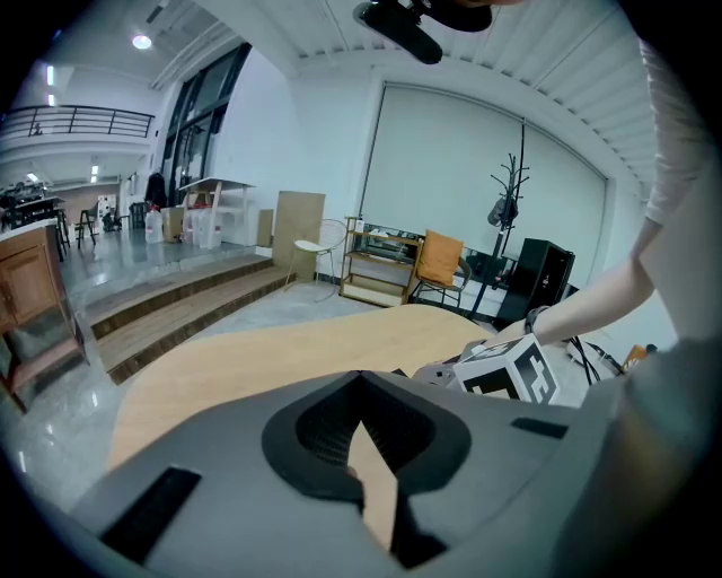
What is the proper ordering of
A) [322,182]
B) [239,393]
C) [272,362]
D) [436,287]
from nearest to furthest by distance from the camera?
[239,393] → [272,362] → [436,287] → [322,182]

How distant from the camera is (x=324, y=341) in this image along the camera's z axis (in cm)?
39.4

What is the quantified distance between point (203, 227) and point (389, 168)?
2.239 metres

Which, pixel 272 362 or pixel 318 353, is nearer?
pixel 272 362

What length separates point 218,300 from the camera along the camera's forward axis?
105.2 centimetres

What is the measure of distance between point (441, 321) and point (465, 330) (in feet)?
0.309

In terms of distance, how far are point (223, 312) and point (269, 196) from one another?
5.250 ft

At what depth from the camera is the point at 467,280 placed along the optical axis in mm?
1418

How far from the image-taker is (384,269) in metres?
1.925

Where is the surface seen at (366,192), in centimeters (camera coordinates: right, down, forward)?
(8.7, -110.2, 183.1)

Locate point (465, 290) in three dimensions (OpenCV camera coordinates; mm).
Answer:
(1211, 38, 1753)

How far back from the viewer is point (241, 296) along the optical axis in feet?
3.932

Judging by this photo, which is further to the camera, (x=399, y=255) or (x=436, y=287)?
(x=399, y=255)

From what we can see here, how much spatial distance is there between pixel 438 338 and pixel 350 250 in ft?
4.818

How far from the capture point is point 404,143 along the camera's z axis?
156.8cm

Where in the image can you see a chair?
(452,295)

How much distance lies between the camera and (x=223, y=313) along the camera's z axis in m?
1.037

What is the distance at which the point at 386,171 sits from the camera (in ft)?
5.611
